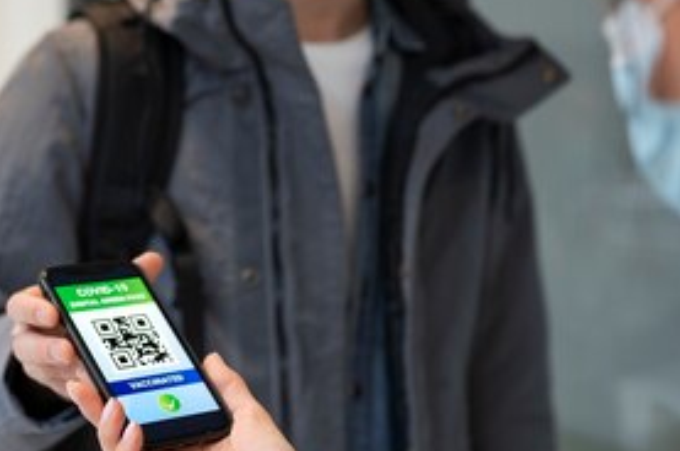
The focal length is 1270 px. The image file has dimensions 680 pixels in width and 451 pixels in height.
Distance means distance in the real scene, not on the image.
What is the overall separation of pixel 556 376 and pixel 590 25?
57cm

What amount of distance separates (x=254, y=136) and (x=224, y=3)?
0.47 ft

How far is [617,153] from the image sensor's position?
1.96 metres

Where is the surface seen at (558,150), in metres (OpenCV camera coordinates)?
(0.35, -0.12, 2.05)

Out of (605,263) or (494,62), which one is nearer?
(494,62)

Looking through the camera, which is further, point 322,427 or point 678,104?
point 322,427

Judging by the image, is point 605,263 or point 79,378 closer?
point 79,378

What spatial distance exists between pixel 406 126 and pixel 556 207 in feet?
2.40

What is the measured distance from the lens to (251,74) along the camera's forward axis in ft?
4.38

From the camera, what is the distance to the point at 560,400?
2.10m

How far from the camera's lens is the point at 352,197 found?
1413 mm

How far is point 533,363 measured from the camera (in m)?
1.55

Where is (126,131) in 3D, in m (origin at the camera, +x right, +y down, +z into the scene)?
(-0.22, -0.10, 1.31)

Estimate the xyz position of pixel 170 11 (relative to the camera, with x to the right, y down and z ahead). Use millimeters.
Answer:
(-178, -226, 1318)

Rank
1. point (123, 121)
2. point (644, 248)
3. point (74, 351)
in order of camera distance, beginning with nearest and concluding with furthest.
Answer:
point (74, 351) → point (123, 121) → point (644, 248)

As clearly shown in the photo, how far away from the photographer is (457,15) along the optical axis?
4.93 ft

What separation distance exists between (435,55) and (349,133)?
0.13 m

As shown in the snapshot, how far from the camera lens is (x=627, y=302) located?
198cm

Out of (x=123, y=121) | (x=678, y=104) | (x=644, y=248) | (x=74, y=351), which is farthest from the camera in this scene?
(x=644, y=248)

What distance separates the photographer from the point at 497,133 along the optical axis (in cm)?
150

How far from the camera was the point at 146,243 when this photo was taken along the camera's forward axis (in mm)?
1312

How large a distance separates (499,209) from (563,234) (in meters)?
0.60

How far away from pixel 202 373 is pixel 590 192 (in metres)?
1.04
